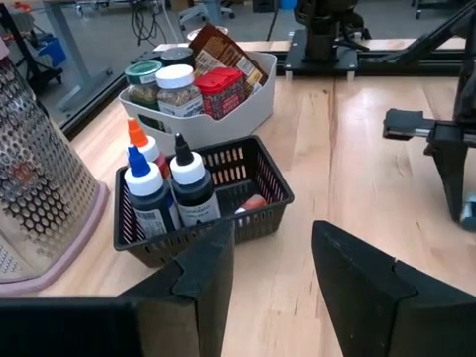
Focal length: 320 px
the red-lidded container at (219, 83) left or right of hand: Left
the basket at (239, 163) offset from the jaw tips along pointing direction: 254 mm
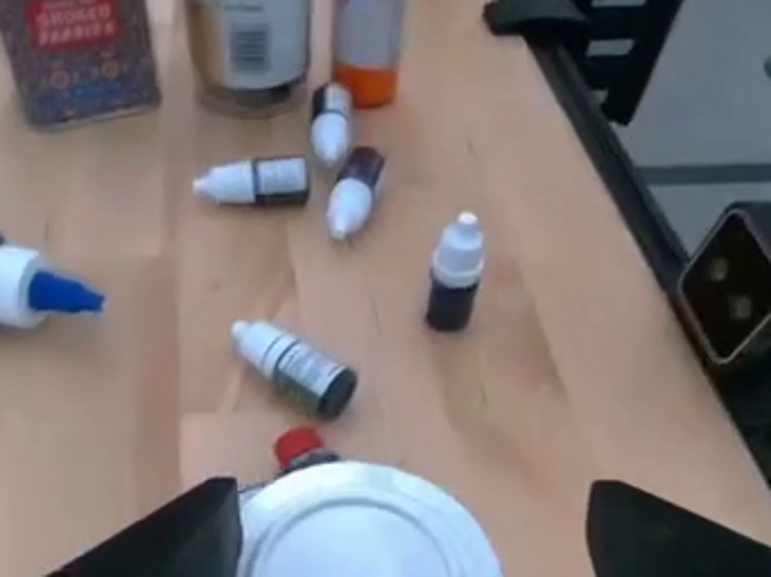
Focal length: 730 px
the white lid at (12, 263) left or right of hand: Left
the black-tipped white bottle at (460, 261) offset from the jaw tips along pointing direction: 159 mm
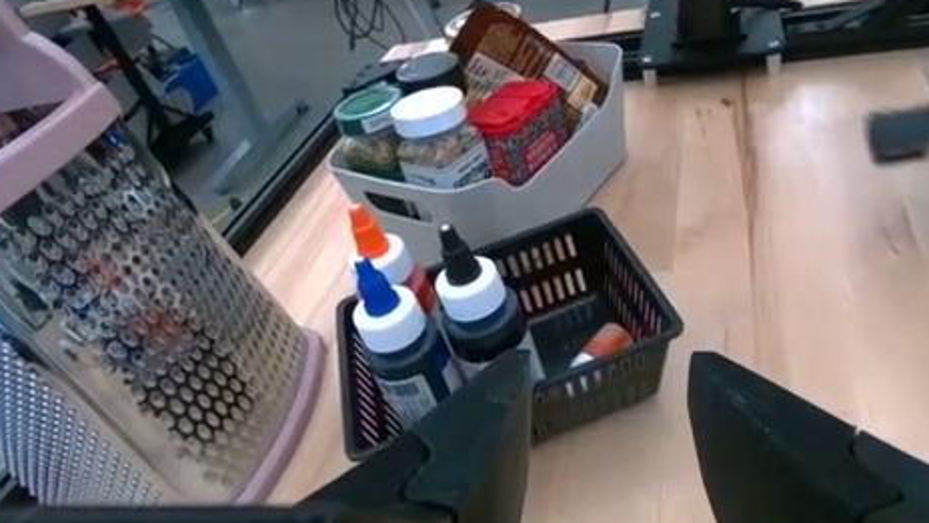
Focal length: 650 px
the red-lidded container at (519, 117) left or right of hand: Left
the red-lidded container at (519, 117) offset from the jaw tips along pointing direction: 327 mm
